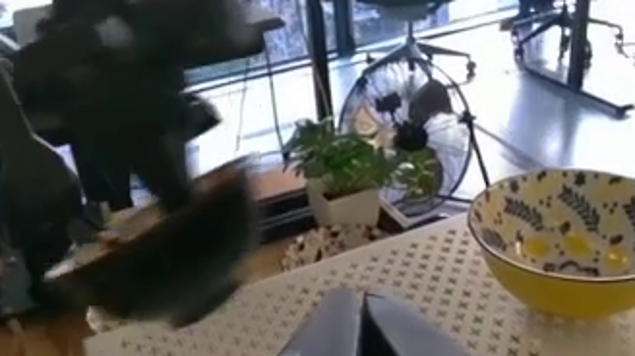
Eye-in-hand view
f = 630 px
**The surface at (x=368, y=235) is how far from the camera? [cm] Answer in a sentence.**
The distance from the camera to the surface at (x=368, y=235) is 66.8 cm.

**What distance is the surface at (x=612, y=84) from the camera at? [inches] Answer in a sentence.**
The surface at (x=612, y=84) has a depth from the camera of 131.1 in.

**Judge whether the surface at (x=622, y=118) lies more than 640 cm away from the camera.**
No.

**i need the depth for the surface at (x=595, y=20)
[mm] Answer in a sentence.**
From where the picture was taken, the surface at (x=595, y=20) is about 3909 mm away.

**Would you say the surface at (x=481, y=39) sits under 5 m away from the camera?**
Yes.

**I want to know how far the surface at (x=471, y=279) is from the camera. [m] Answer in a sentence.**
Relative to the camera, the surface at (x=471, y=279) sits at a depth of 0.410 m.

